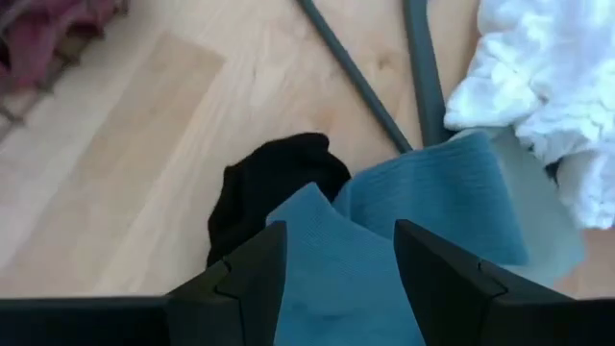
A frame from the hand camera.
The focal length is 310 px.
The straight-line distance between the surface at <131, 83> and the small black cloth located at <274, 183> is 12.6 cm.
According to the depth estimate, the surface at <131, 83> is 21.3 cm from the camera.
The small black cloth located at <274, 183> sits 18.4 cm from the camera.
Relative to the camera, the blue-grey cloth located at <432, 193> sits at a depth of 20.1 cm.
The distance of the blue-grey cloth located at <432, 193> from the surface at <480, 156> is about 3.7 cm.
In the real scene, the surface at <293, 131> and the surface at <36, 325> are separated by 20.2 cm, point to point.
